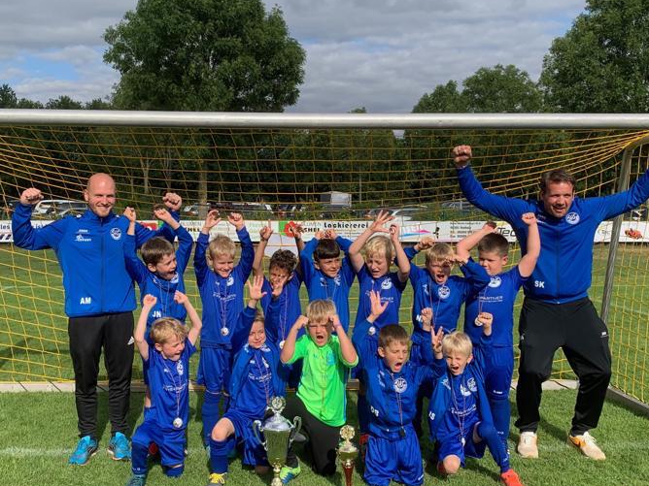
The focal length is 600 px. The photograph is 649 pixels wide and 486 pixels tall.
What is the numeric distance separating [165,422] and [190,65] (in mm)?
21045

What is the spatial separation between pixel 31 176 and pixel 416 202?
402 cm

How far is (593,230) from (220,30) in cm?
2162

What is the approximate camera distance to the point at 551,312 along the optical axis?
415cm

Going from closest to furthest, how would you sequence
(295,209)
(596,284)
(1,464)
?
(1,464), (295,209), (596,284)

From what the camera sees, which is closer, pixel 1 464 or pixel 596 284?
pixel 1 464

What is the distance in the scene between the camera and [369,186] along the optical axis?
6563 mm

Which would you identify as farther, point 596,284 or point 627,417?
point 596,284

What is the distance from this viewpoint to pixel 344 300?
4.38m

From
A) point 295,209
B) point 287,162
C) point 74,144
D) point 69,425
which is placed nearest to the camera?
point 69,425

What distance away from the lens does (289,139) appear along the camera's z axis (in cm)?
608

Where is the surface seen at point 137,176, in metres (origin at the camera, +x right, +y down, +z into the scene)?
(-2.38, -0.85, 7.42)

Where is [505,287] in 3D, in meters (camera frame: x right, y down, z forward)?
(1.18, 0.29, 4.05)

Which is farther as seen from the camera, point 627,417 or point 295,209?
point 295,209

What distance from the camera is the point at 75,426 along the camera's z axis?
4426 mm

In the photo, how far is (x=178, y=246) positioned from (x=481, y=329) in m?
2.16

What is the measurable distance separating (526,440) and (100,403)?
11.0 feet

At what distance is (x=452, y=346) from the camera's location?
3.65 metres

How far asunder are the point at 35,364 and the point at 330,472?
158 inches

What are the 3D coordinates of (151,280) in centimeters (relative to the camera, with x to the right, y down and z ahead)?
(-120, 26, 406)

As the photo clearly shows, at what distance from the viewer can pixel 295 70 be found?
24.3 metres

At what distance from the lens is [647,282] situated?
12983mm

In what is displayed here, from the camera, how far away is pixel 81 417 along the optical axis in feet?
12.7
